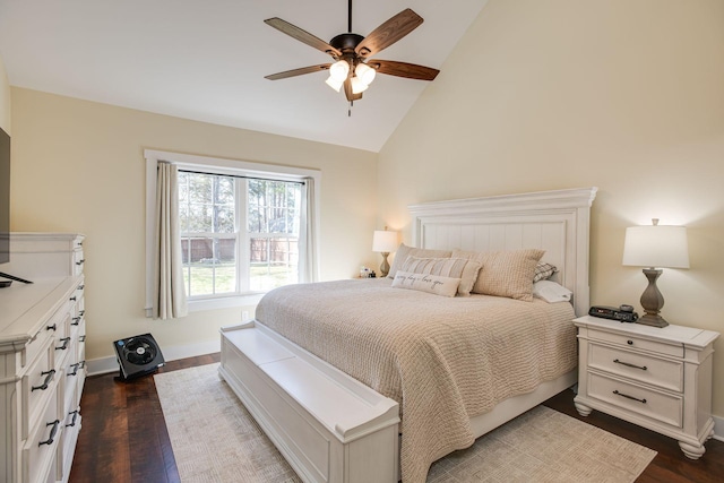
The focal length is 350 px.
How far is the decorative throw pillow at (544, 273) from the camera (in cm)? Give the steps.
Edge pixels: (535, 271), (557, 271)
Real size ≈ 18.3 cm
Size in the image = 557 − 535 = 22 px
Depth = focal length × real size ÷ size in the image = 350 × 18.3 ÷ 22 = 291.1 cm
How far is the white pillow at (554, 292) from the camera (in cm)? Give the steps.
Edge pixels: (533, 287), (572, 295)
Real size ≈ 30.9 cm
Size in the image = √((572 − 533)² + (295 − 287)²) = 40 px
Depth = focal length × real size ÷ size in the image = 350 × 30.9 ÷ 40 = 270.4 cm
